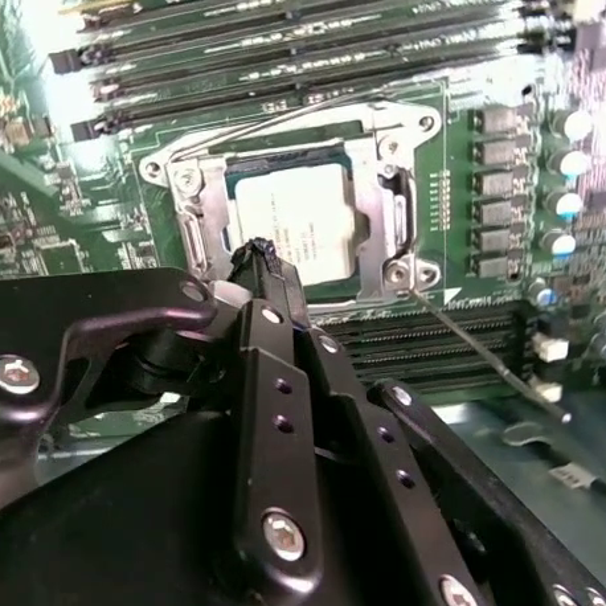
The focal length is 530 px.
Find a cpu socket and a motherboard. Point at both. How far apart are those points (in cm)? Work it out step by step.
Cpu socket: at (332, 199), depth ≈ 18.0 cm
Motherboard: at (450, 151), depth ≈ 17.9 cm
Gap across the image ≈ 4.3 cm
Depth gap = 18.0 - 17.9 = 0.1 cm
Total distance = √(gap across the image² + depth gap²) = √(4.3² + 0.1²) = 4.3 cm
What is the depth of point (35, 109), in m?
0.182
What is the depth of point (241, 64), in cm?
16.8
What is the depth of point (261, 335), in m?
0.112
